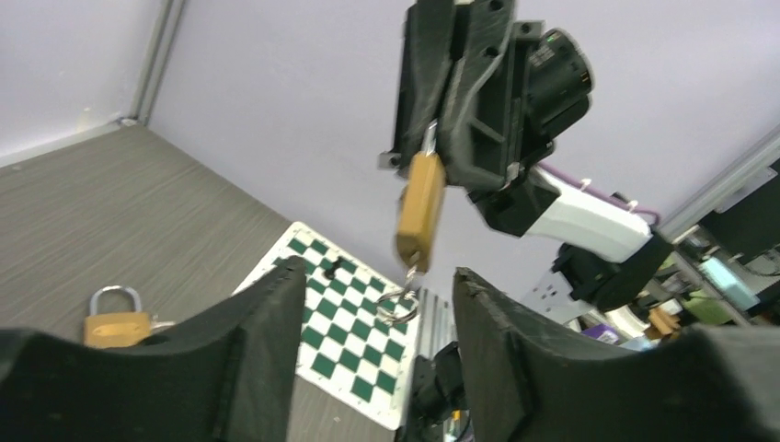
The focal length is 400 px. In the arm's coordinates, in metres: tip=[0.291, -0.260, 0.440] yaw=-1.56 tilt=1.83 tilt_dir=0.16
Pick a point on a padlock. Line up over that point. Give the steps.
Padlock: pixel (422, 208)
Spot straight below the gripper: (381, 271)
Offset right in the picture ≈ -0.004 m
Offset up in the picture ≈ -0.004 m
Picture right, in the arm's axes = (cos(yaw), sin(yaw)) = (cos(-1.56), sin(-1.56)) = (0.011, -1.000)
Picture up, in the arm's axes = (-sin(yaw), cos(yaw)) = (1.000, 0.011)
Move = offset right × picture right + offset up × picture up = -0.004 × (0.011, -1.000) + (-0.004) × (1.000, 0.011) = (-0.004, 0.004) m
Goal = tip + move = (0.291, -0.260) + (-0.004, 0.004) = (0.287, -0.256) m
Distance to move = √((-0.004)² + 0.004²) = 0.006 m
Lined up before moving (within 0.02 m)? 0.006 < 0.02, so yes
